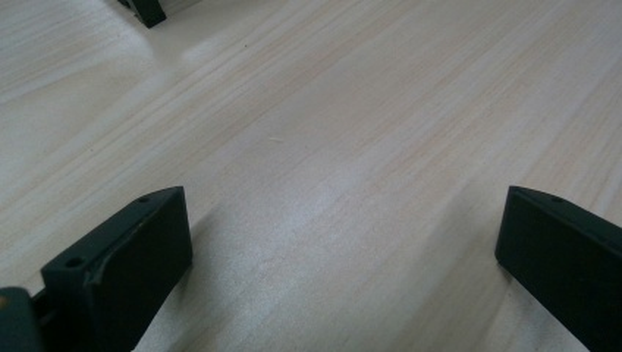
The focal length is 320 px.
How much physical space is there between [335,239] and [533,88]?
12.1cm

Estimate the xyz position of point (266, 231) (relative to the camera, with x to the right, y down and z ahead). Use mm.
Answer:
(-17, 20, 118)

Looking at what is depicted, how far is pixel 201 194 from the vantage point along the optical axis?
0.407ft

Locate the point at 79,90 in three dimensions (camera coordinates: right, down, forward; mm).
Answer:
(-108, -40, 147)

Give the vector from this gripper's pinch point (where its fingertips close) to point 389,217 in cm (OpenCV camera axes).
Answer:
(2.0, 0.8, 0.6)

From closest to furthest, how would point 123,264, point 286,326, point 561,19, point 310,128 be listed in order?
point 123,264 → point 286,326 → point 310,128 → point 561,19

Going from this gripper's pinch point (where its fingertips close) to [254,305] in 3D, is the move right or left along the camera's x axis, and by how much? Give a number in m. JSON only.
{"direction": "left", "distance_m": 0.028}

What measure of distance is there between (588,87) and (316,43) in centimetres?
13.2

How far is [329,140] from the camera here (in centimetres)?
13.6

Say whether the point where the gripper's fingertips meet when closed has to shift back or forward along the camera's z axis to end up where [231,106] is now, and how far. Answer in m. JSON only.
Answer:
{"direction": "forward", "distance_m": 0.030}

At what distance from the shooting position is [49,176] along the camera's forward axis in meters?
0.127

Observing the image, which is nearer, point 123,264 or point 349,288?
point 123,264

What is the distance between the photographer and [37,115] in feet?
0.462

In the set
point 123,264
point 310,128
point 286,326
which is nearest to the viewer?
point 123,264

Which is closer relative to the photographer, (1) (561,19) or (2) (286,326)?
(2) (286,326)

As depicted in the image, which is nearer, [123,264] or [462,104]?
[123,264]

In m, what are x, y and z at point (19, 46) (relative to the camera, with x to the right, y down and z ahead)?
(-0.147, -0.066, 0.160)

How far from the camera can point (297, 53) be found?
0.523 feet

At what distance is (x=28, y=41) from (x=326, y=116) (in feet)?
0.519

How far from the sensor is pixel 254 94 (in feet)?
0.482

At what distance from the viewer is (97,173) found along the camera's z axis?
128 mm

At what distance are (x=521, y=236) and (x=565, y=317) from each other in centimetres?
2.0

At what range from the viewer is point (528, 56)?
0.159 m

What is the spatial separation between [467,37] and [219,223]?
0.508 feet

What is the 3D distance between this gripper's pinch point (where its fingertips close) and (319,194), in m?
0.012

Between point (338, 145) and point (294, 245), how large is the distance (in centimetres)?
4.6

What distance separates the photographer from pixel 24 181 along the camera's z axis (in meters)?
0.126
